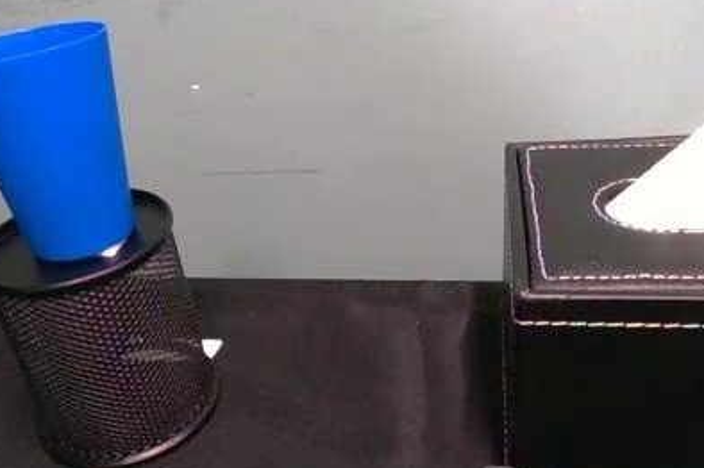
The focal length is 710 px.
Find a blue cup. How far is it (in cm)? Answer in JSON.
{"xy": [34, 99], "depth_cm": 23.9}
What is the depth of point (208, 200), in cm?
73.5
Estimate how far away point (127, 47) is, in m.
0.665
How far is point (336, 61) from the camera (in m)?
0.620
